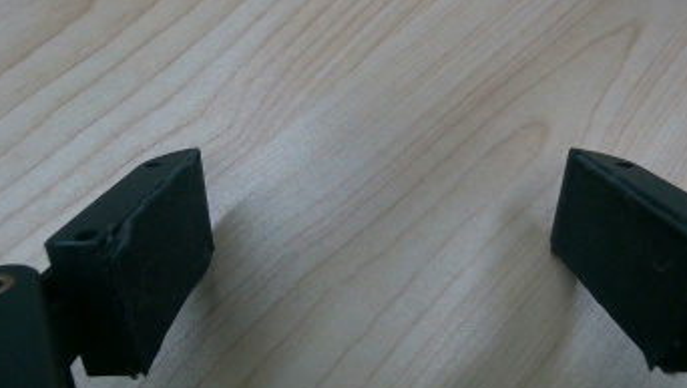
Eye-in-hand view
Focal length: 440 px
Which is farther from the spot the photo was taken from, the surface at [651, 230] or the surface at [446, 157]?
the surface at [446, 157]
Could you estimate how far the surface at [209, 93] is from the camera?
12.3 centimeters
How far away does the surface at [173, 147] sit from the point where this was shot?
11.6 centimeters
